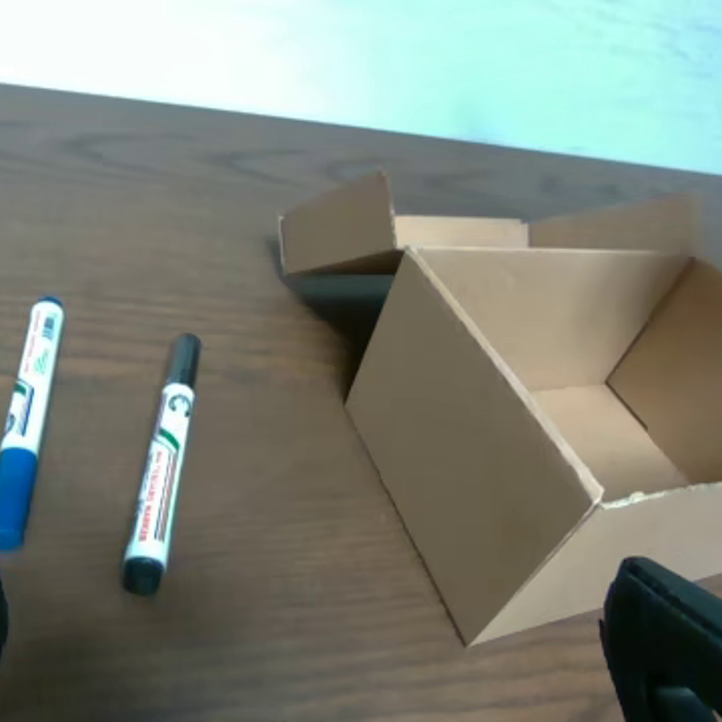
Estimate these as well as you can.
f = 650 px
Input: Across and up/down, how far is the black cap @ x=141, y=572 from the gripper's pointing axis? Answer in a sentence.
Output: The alignment correction needed for the black cap @ x=141, y=572 in the gripper's frame is 5.7 centimeters left and 10.1 centimeters down.
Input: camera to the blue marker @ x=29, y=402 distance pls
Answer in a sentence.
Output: Along the camera's viewing axis, the blue marker @ x=29, y=402 is 27.8 centimeters out.
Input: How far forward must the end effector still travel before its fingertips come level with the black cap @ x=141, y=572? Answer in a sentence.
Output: In the gripper's forward direction, the gap from the tips to the black cap @ x=141, y=572 measures 10.8 centimeters.
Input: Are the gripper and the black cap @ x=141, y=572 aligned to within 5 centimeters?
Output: No.
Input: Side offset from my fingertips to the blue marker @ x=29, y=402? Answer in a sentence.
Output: The left/right gap between the gripper fingers and the blue marker @ x=29, y=402 measures 11.6 centimeters left.
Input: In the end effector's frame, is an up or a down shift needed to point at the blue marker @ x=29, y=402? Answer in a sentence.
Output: To aim directly at the blue marker @ x=29, y=402, the end effector must shift, in its own frame, down.
